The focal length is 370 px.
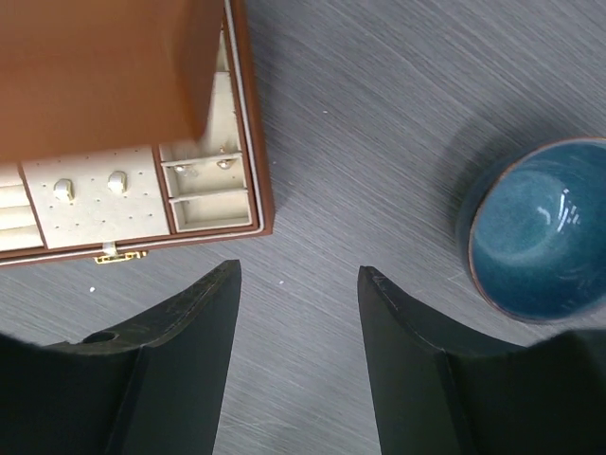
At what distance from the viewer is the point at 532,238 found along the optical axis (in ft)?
1.064

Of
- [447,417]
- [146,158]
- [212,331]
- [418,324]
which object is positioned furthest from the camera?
[146,158]

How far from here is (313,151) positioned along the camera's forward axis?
0.305 meters

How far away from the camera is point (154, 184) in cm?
24.7

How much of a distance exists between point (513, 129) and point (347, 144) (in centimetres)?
13.9

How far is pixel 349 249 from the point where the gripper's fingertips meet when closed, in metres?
0.187

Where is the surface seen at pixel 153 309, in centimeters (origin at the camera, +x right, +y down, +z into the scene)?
(-3.9, 2.1, 9.5)

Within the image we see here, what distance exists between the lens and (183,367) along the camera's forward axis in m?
0.081

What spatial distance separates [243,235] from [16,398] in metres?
0.222

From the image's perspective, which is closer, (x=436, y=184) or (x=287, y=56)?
(x=287, y=56)

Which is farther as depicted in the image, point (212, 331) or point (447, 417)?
point (212, 331)

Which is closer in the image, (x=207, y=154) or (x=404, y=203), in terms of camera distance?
(x=207, y=154)

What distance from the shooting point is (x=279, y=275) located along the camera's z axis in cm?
33.7

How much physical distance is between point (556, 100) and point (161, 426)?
35.4 centimetres

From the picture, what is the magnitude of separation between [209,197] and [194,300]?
16.8cm

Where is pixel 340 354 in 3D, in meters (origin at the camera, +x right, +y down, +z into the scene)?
(0.035, 0.126, 0.364)

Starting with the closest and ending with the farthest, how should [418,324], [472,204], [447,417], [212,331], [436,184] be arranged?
[447,417] → [418,324] → [212,331] → [472,204] → [436,184]

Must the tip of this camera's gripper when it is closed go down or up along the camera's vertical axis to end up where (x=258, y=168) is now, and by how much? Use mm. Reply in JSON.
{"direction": "up", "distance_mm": 58}

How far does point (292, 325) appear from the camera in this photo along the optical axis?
353mm

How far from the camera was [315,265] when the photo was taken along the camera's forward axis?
33.5 centimetres

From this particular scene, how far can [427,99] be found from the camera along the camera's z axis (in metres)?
0.295

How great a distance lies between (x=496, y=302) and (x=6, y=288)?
1.379ft

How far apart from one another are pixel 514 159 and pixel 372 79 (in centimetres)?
12.1

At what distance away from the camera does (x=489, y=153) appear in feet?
1.015

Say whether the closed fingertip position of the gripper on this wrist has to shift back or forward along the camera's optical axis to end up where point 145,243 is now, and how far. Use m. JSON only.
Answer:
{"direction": "forward", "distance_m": 0.109}

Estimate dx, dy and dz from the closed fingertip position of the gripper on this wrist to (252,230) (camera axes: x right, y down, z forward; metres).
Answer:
(-0.034, -0.015, 0.109)

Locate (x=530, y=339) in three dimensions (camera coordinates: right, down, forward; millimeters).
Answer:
(225, 112, 365)
